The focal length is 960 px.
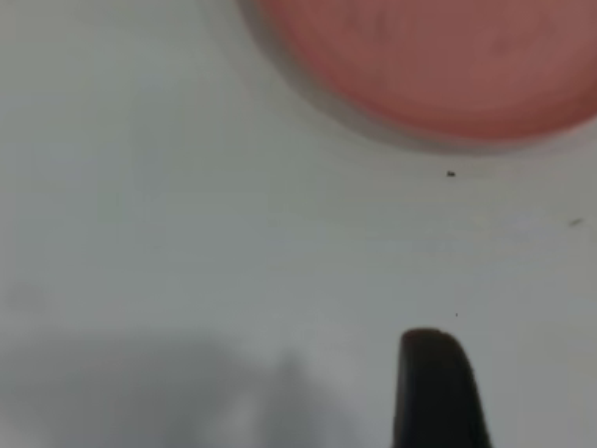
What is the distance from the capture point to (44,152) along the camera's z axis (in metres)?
0.389

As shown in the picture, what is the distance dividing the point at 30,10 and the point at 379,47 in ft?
0.487

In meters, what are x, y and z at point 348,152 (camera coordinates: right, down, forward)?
(0.021, -0.030, 0.405)

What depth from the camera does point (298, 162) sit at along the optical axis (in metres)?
0.402

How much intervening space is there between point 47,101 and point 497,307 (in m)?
0.205

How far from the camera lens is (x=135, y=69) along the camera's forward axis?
399 millimetres

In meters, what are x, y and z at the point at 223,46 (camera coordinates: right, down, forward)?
(-0.032, -0.076, 0.405)

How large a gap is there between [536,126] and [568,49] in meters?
0.043

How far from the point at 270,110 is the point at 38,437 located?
0.160 metres

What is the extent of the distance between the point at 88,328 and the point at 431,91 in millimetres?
174

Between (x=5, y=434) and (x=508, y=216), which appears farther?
(x=508, y=216)

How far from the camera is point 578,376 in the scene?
1.324 feet

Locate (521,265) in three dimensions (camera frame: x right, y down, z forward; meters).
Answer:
(0.093, 0.017, 0.407)

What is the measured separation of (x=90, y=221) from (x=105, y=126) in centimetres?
4.0

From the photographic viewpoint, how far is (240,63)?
1.329 ft

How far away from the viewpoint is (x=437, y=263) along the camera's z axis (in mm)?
403

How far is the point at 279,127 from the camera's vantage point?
1.321ft

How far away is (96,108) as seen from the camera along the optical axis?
0.394m

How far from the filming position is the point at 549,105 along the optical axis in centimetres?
41.3
